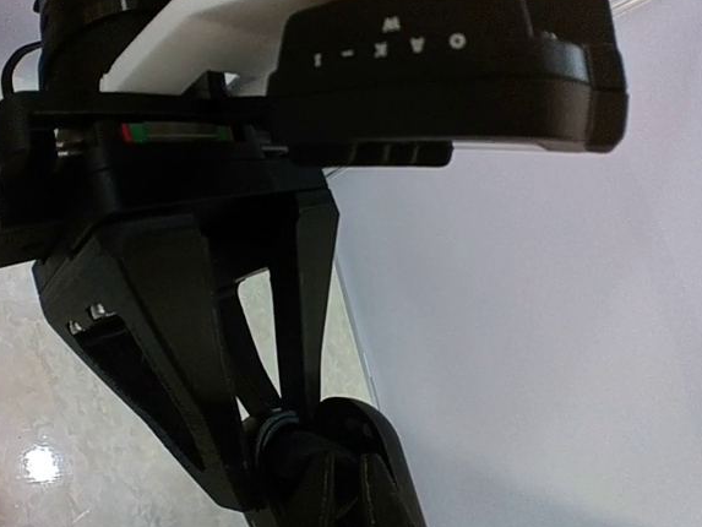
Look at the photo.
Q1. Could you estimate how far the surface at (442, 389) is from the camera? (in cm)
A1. 64.1 cm

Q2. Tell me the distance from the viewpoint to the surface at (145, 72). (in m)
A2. 0.071 m

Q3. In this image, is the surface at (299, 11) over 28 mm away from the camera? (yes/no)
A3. yes

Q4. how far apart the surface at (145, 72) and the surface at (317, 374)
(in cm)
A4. 8.8 cm

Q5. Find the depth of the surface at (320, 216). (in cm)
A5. 11.3 cm

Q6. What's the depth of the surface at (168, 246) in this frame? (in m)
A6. 0.075 m

